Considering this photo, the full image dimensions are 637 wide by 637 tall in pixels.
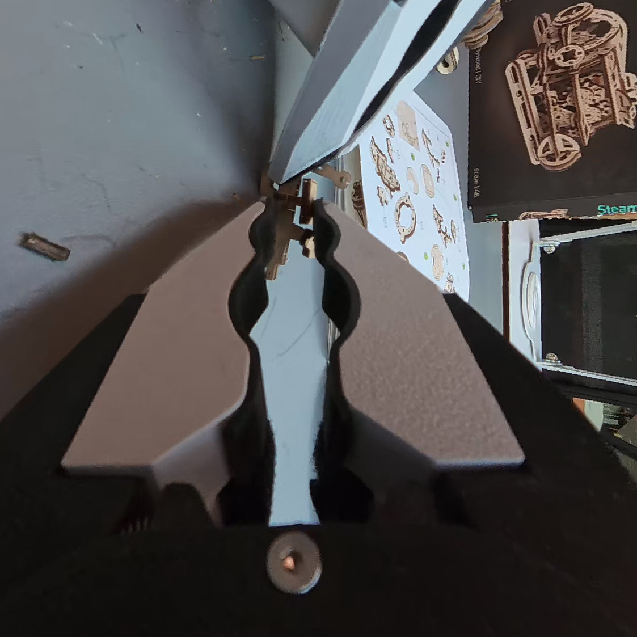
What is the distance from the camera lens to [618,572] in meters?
0.060

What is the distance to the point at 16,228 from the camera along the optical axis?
0.092 m

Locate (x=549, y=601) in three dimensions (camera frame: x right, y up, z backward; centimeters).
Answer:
(2.4, -2.8, -5.4)

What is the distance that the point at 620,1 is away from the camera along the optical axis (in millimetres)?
285

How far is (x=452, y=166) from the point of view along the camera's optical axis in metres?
0.299

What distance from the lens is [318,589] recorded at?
5.4 centimetres

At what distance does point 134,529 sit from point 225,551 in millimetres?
16

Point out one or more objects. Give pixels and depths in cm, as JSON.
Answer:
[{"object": "dark model box", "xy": [612, 83], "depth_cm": 29.0}]

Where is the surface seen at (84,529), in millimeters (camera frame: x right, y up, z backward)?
(-29, -25, -61)

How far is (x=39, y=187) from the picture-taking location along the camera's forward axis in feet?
0.310

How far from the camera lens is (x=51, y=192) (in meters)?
0.097

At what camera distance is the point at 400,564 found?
0.056m
